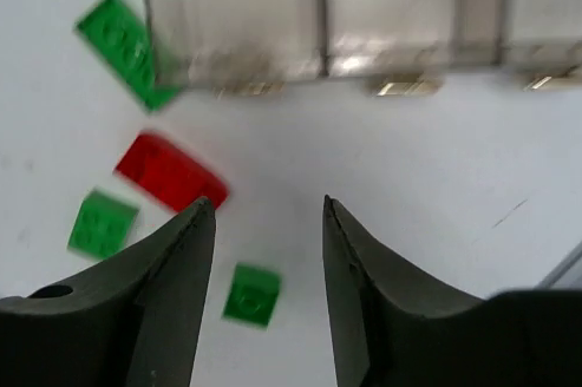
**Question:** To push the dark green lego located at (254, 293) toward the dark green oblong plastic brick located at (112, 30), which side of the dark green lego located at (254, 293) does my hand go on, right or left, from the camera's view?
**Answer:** right

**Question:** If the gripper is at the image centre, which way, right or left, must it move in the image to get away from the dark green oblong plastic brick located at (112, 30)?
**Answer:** right

